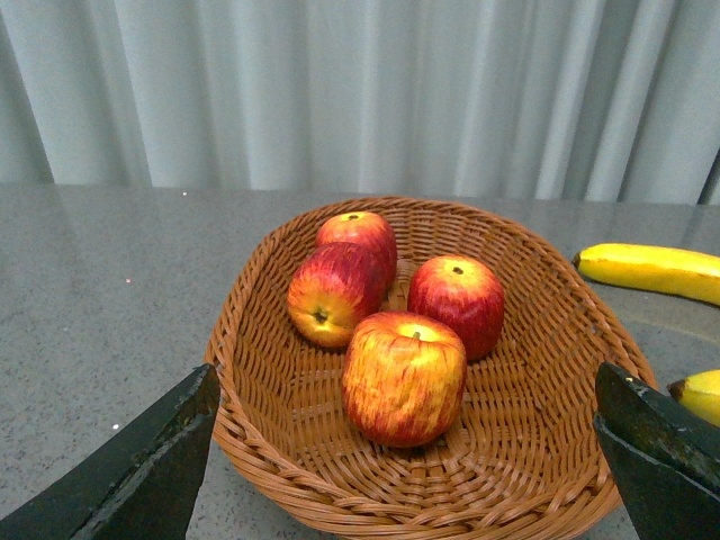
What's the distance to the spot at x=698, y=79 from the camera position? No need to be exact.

58 centimeters

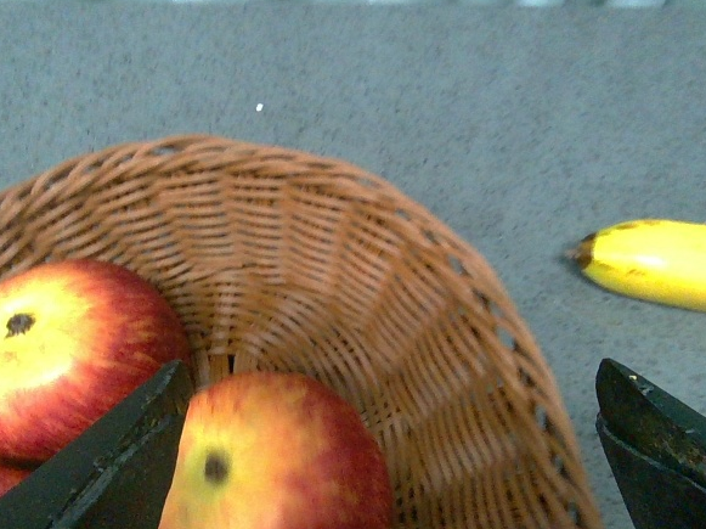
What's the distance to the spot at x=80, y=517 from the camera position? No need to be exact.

6 centimeters

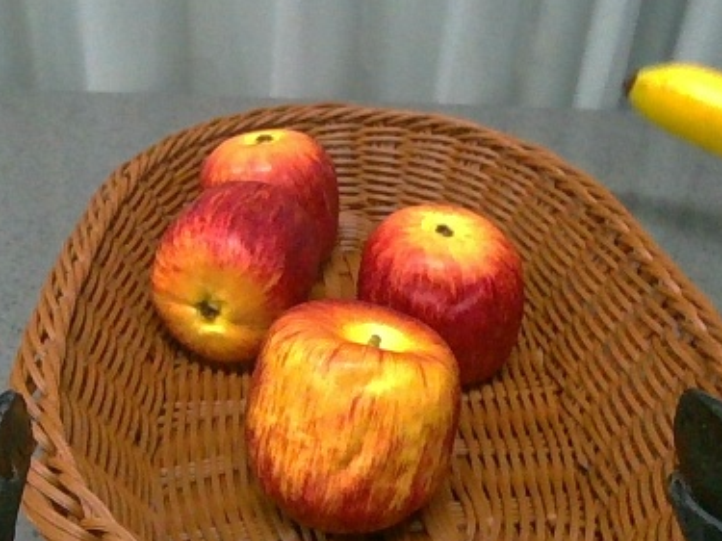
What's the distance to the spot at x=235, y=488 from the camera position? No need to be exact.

27 centimeters

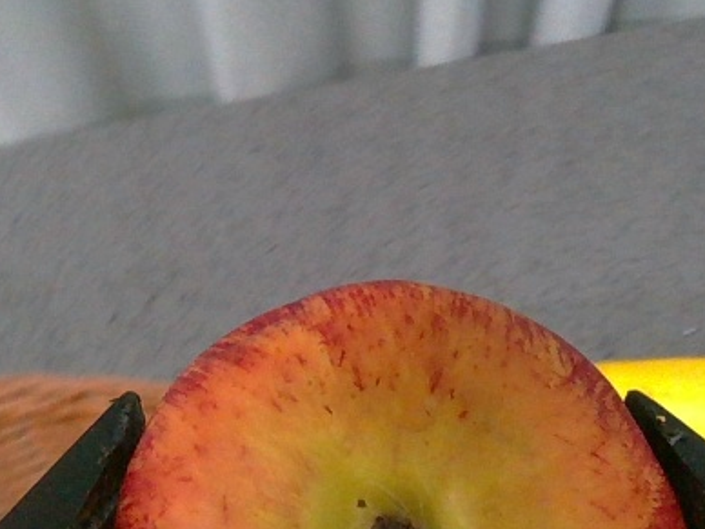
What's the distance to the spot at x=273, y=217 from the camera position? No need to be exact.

36 centimeters

